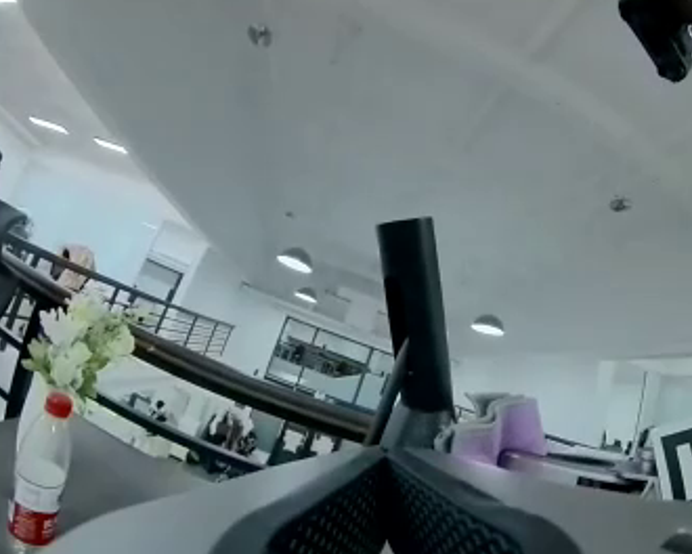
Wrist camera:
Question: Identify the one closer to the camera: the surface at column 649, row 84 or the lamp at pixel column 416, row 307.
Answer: lamp at pixel column 416, row 307

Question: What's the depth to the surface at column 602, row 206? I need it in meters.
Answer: 2.62

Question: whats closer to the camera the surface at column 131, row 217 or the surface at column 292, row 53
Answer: surface at column 292, row 53

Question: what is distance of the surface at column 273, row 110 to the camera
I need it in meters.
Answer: 3.34

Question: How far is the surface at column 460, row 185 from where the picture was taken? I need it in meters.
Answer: 3.39

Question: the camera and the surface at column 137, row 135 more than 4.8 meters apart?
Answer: no

